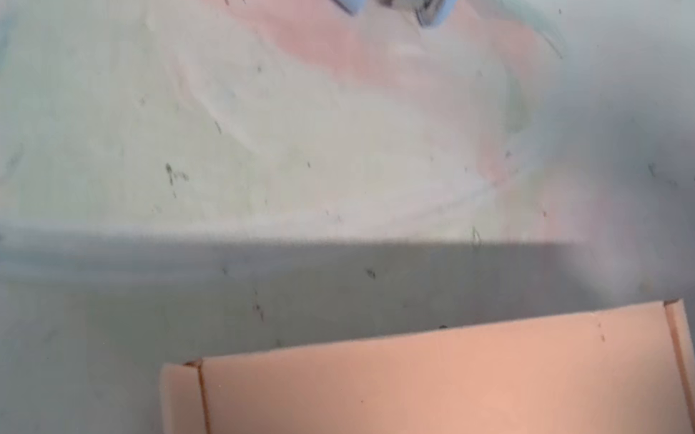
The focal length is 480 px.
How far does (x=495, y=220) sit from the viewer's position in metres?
0.200

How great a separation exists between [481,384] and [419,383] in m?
0.018

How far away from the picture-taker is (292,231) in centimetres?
16.7

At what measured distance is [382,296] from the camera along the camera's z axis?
17.0cm

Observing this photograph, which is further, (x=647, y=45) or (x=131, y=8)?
(x=647, y=45)

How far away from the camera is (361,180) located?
18.5cm

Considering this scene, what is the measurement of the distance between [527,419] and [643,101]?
0.652 ft

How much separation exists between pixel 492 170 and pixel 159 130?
0.425 ft

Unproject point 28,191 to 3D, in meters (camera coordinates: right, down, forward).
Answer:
(-0.095, -0.007, 0.143)

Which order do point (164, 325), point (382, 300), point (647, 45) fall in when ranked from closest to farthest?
point (164, 325) → point (382, 300) → point (647, 45)

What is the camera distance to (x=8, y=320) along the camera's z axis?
5.01 inches

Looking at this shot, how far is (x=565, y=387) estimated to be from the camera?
0.410 ft

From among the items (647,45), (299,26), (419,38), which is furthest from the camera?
(647,45)

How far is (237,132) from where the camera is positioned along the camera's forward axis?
17.4 centimetres

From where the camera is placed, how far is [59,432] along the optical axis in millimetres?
120

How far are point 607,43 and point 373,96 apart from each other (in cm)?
13.7

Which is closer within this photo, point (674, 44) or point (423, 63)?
point (423, 63)

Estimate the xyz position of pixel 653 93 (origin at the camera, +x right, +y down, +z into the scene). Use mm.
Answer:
(150, -53, 265)

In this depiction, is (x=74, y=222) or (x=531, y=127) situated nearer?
(x=74, y=222)

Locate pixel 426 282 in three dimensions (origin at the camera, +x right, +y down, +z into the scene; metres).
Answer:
(0.029, 0.024, 0.178)

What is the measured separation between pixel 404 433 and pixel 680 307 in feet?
0.342

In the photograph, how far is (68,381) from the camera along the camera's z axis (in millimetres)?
126

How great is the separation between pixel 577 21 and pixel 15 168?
9.86 inches
